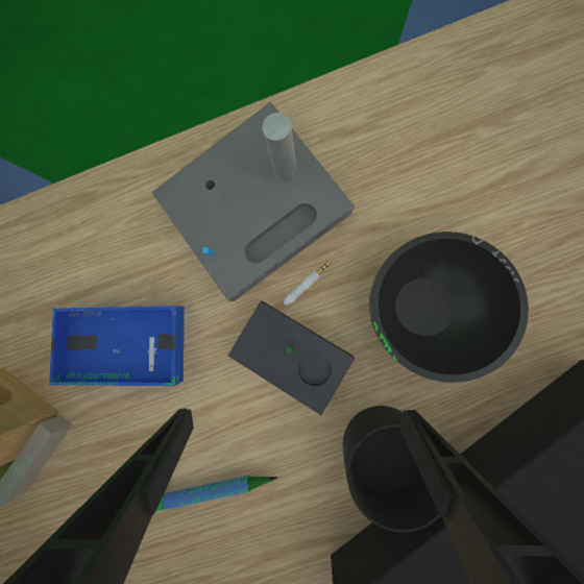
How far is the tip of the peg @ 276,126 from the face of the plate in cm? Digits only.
5.0
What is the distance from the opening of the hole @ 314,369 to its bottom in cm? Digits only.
0.4
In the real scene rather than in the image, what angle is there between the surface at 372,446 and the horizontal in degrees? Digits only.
0
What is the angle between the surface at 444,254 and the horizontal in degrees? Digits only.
58
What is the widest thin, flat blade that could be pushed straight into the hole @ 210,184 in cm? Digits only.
0.8
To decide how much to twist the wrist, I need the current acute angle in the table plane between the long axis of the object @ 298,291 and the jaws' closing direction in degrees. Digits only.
43
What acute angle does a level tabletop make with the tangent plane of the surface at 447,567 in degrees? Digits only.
0
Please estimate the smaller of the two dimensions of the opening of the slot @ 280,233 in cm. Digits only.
1.9
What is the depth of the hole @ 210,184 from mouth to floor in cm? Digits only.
0.9
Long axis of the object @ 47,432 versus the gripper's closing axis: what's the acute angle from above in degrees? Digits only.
56
